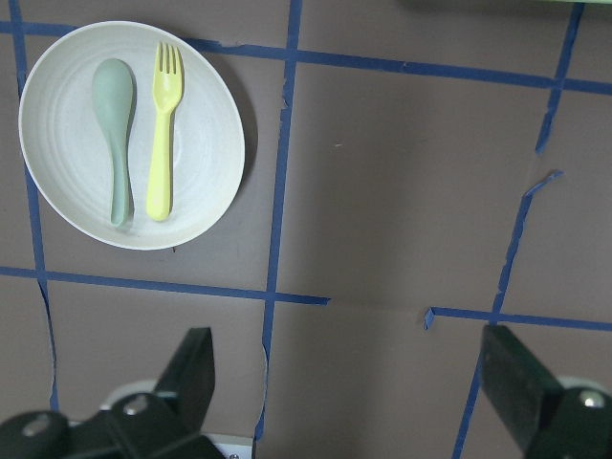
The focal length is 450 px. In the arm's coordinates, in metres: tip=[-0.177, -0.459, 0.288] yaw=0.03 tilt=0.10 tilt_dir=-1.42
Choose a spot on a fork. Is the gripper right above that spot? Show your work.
Fork: at (168, 64)
Going straight down, the gripper lands at: (328, 179)
Error right in the picture ≈ -0.138 m
Error up in the picture ≈ 0.105 m
Picture right, in the arm's axes = (cos(yaw), sin(yaw)) = (cos(0.03), sin(0.03)) = (1.000, 0.030)
Picture up, in the arm's axes = (-sin(yaw), cos(yaw)) = (-0.030, 1.000)
Move = error right × picture right + error up × picture up = -0.138 × (1.000, 0.030) + 0.105 × (-0.030, 1.000) = (-0.141, 0.101) m
Target = tip + move = (-0.177, -0.459) + (-0.141, 0.101) = (-0.318, -0.358) m
Distance to move = √((-0.141)² + 0.101²) = 0.173 m
Lined up (within 0.02 m)? 0.173 ≥ 0.02, so no
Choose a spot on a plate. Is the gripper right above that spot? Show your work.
Plate: at (64, 148)
Going straight down, the gripper lands at: (328, 179)
Error right in the picture ≈ -0.250 m
Error up in the picture ≈ 0.034 m
Picture right, in the arm's axes = (cos(yaw), sin(yaw)) = (cos(0.03), sin(0.03)) = (1.000, 0.030)
Picture up, in the arm's axes = (-sin(yaw), cos(yaw)) = (-0.030, 1.000)
Move = error right × picture right + error up × picture up = -0.250 × (1.000, 0.030) + 0.034 × (-0.030, 1.000) = (-0.251, 0.027) m
Target = tip + move = (-0.177, -0.459) + (-0.251, 0.027) = (-0.428, -0.432) m
Distance to move = √((-0.251)² + 0.027²) = 0.252 m
Lined up (within 0.02 m)? 0.252 ≥ 0.02, so no
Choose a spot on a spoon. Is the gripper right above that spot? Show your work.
Spoon: at (113, 85)
Going straight down, the gripper lands at: (328, 179)
Error right in the picture ≈ -0.192 m
Error up in the picture ≈ 0.090 m
Picture right, in the arm's axes = (cos(yaw), sin(yaw)) = (cos(0.03), sin(0.03)) = (1.000, 0.030)
Picture up, in the arm's axes = (-sin(yaw), cos(yaw)) = (-0.030, 1.000)
Move = error right × picture right + error up × picture up = -0.192 × (1.000, 0.030) + 0.090 × (-0.030, 1.000) = (-0.195, 0.084) m
Target = tip + move = (-0.177, -0.459) + (-0.195, 0.084) = (-0.372, -0.375) m
Distance to move = √((-0.195)² + 0.084²) = 0.212 m
Lined up (within 0.02 m)? 0.212 ≥ 0.02, so no
